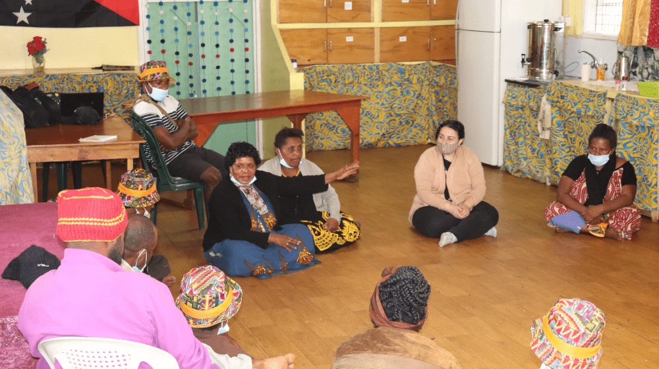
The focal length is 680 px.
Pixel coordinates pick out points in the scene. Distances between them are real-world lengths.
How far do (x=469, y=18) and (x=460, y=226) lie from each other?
288cm

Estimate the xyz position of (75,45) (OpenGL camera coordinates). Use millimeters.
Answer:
(-2503, 1373, -6680)

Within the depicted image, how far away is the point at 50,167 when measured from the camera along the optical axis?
21.6ft

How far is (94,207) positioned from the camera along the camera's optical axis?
160 cm

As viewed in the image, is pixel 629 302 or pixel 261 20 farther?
pixel 261 20

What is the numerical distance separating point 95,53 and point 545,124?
4349mm

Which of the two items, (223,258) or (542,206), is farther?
(542,206)

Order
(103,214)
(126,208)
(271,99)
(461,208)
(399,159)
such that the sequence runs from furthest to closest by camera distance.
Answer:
(399,159) → (271,99) → (461,208) → (126,208) → (103,214)

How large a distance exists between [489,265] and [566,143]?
2030 mm

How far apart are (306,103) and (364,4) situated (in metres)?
2.19

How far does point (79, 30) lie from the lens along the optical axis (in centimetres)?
666

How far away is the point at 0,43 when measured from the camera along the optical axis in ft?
21.1

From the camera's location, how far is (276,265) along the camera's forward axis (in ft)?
12.6

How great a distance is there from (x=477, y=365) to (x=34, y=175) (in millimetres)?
2832

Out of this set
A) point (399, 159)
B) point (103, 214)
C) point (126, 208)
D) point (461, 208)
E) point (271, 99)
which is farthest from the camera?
point (399, 159)

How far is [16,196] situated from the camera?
11.5 ft

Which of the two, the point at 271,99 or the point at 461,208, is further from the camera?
the point at 271,99

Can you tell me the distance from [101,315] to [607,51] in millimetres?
5370

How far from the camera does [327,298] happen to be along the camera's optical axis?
352 cm

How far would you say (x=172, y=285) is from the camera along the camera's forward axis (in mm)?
3652

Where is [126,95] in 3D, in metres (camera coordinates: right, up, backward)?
(-1.94, 0.85, -6.46)

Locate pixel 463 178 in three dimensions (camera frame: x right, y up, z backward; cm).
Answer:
(90, 4, -454)

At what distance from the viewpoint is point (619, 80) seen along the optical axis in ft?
17.8
